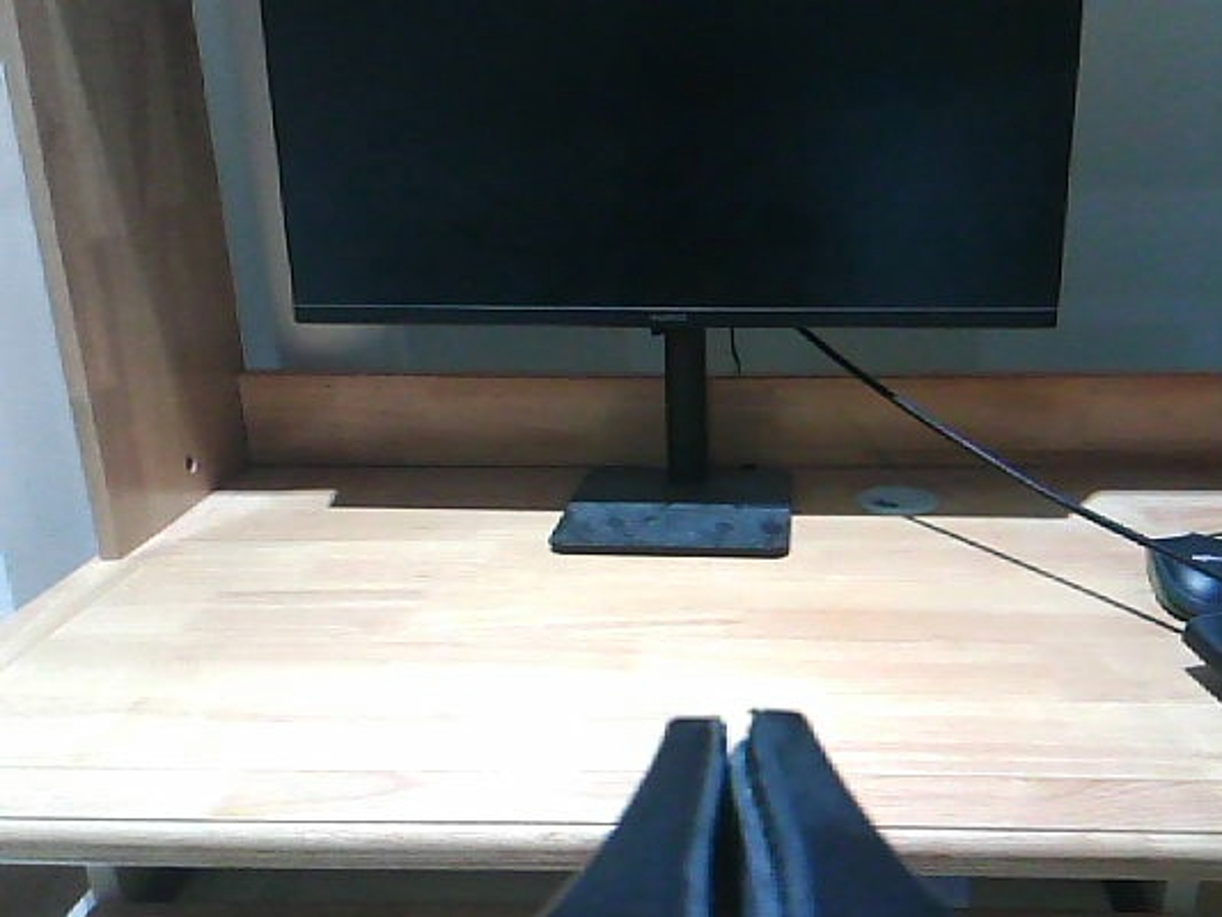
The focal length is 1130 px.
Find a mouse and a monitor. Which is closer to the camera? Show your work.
Mouse: at (1195, 581), depth ≈ 70.3 cm
Monitor: at (670, 161), depth ≈ 79.1 cm
Compare the depths: 70.3 < 79.1
Closer: mouse
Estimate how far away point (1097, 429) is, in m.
0.984
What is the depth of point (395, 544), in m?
0.821
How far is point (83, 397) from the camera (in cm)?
75.6
